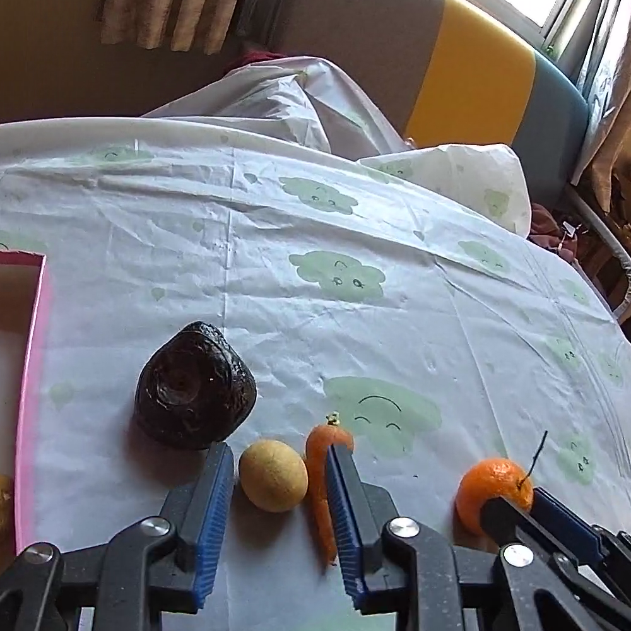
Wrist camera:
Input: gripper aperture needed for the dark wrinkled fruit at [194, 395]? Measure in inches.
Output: My estimate is 1.9in.
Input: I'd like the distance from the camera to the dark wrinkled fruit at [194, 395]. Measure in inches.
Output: Its depth is about 5.6in.
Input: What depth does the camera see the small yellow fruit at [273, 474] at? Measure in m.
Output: I'd say 0.137m.
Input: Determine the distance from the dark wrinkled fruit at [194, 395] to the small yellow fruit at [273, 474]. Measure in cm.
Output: Estimated: 4.1cm.
